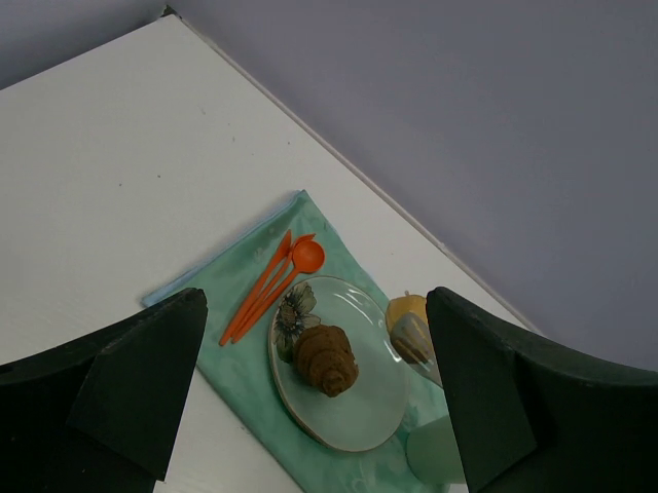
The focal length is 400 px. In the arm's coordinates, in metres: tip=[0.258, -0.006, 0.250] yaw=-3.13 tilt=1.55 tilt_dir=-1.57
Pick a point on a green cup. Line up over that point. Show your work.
Green cup: at (433, 452)
Going straight down, the gripper lands at: (131, 429)
Error right in the picture ≈ 0.301 m
Error up in the picture ≈ 0.015 m (as if seen from straight overhead; perspective puts the point's pixel below the landing spot)
Picture right, in the arm's axes = (cos(yaw), sin(yaw)) = (cos(-3.13), sin(-3.13)) = (-1.000, -0.012)
Picture up, in the arm's axes = (-sin(yaw), cos(yaw)) = (0.012, -1.000)
Move = error right × picture right + error up × picture up = 0.301 × (-1.000, -0.012) + 0.015 × (0.012, -1.000) = (-0.301, -0.019) m
New position = tip + move = (0.258, -0.006) + (-0.301, -0.019) = (-0.043, -0.025) m
Length of the move = √((-0.301)² + (-0.019)²) = 0.302 m
Lined up before moving (within 0.02 m)? 0.302 ≥ 0.02, so no
